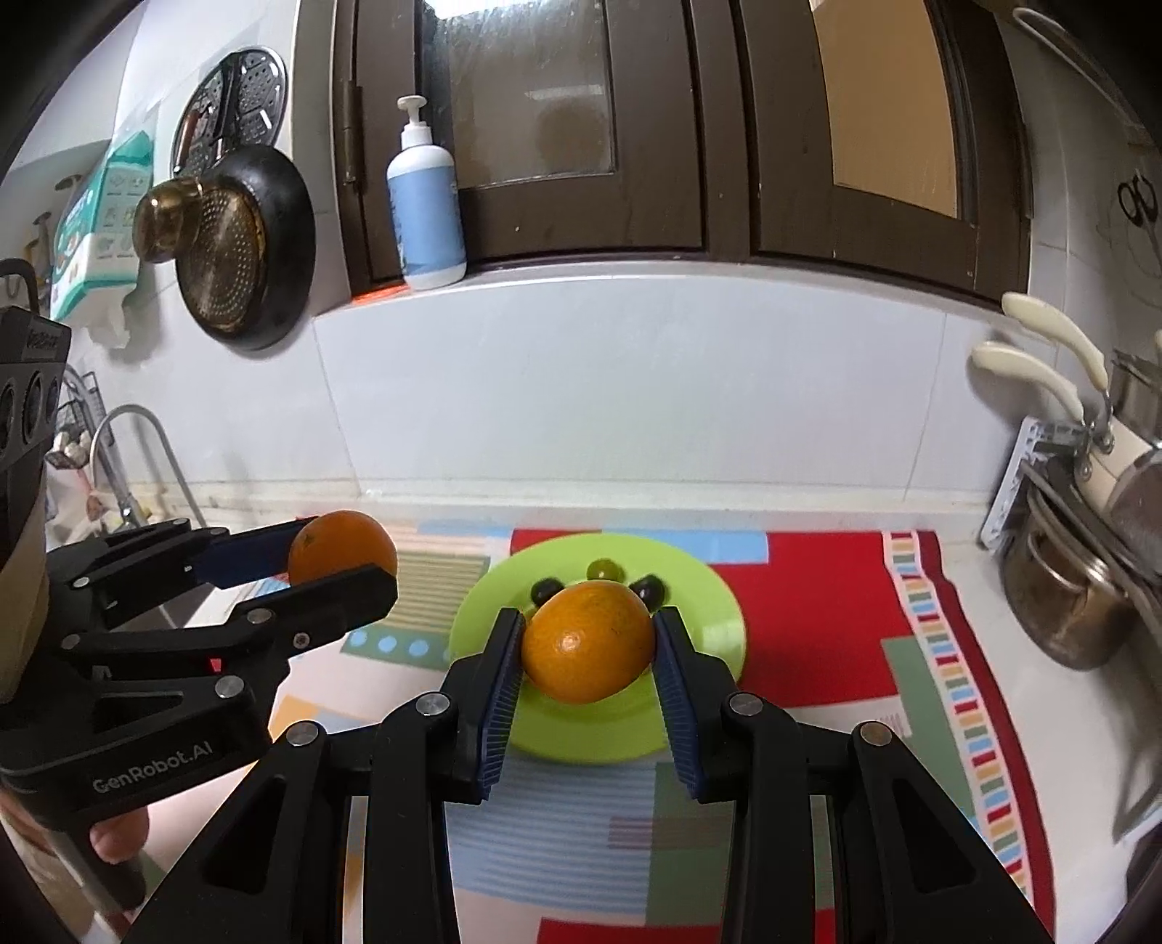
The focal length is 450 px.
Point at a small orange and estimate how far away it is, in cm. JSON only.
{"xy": [587, 643], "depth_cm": 9.7}
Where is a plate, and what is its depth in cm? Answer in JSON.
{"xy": [623, 725], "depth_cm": 25.5}
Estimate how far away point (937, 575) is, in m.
0.33
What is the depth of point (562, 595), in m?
0.11
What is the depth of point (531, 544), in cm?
40.8
